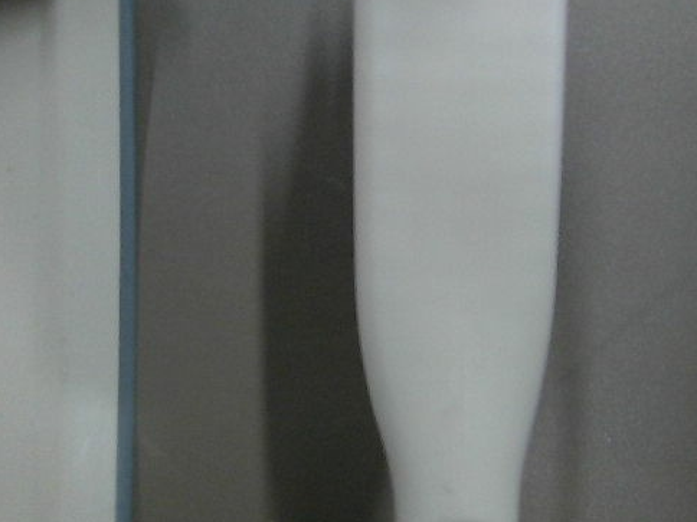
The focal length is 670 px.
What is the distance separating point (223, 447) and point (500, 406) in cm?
13.2

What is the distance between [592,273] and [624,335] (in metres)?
0.023

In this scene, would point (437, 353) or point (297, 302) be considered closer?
point (437, 353)

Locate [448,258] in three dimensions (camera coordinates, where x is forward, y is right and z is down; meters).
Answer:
(0.120, 0.018, -0.001)

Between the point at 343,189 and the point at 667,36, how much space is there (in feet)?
0.397

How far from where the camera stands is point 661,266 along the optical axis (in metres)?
0.219

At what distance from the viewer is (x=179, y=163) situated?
0.228m

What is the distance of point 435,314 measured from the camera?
0.399 ft

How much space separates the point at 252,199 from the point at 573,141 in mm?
110

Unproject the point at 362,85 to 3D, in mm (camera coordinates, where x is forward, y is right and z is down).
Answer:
(123, 3, -33)

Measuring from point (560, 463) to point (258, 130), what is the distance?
152 millimetres

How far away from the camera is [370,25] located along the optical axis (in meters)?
0.121

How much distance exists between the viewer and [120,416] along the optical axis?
231 mm

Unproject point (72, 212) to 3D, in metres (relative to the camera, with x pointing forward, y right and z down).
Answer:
(0.227, -0.092, -0.016)

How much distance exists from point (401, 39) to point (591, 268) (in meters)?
0.132

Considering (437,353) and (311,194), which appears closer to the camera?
(437,353)

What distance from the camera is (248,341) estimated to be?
0.229 metres

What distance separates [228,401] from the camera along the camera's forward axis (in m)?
0.230

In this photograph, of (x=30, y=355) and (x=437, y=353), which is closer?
(x=437, y=353)

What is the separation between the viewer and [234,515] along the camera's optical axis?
0.756 feet

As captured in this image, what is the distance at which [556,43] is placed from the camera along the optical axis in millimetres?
116
